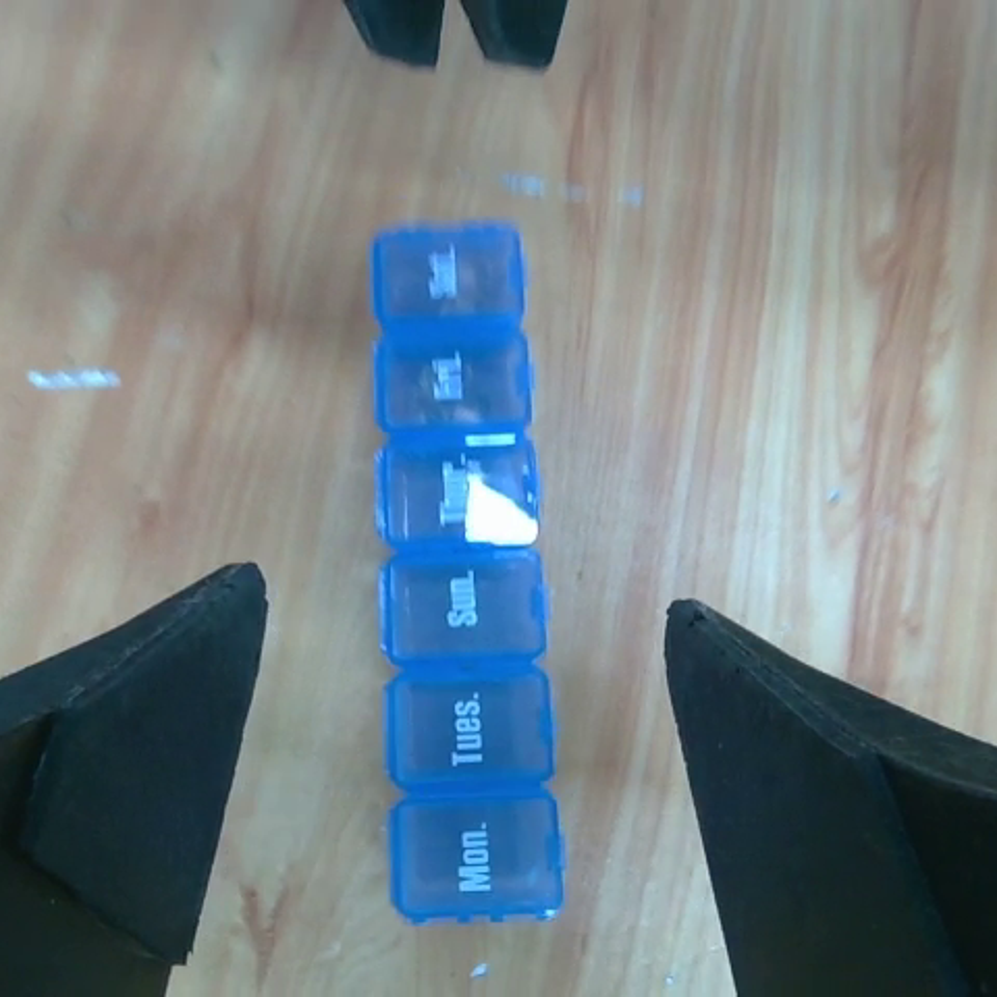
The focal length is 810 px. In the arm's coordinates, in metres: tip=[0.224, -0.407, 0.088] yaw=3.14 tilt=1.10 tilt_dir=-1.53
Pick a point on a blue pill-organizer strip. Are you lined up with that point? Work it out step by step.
Blue pill-organizer strip: pixel (470, 717)
Where the gripper would land, going straight down: (465, 626)
Error right in the image ≈ 0.001 m
Error up in the image ≈ -0.021 m
Image right, in the arm's axes = (cos(yaw), sin(yaw)) = (cos(3.14), sin(3.14)) = (-1.000, 0.002)
Image up, in the arm's axes = (-sin(yaw), cos(yaw)) = (-0.002, -1.000)
Move = error right * image right + error up * image up = 0.001 * (-1.000, 0.002) + (-0.021) * (-0.002, -1.000) = (-0.001, 0.021) m
Goal = tip + move = (0.224, -0.407) + (-0.001, 0.021) = (0.223, -0.386) m
Distance to move = sqrt((-0.001)^2 + 0.021^2) = 0.021 m
Lined up (within 0.02 m)? 0.021 >= 0.02, so no
